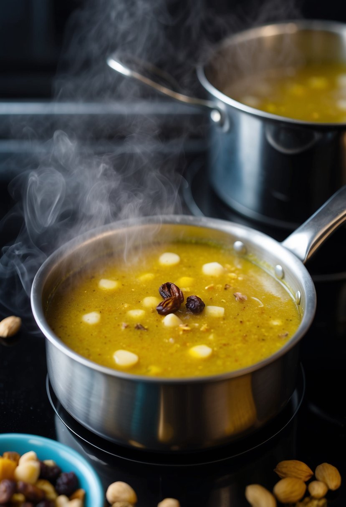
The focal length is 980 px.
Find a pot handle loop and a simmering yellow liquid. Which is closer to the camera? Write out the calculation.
Pot handle loop: at (162, 87), depth: about 76.4 cm
Simmering yellow liquid: at (145, 332), depth: about 61.0 cm
Depths: 61.0 < 76.4
Closer: simmering yellow liquid
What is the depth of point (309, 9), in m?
0.879
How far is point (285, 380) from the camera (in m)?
0.584
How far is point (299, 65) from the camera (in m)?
0.886
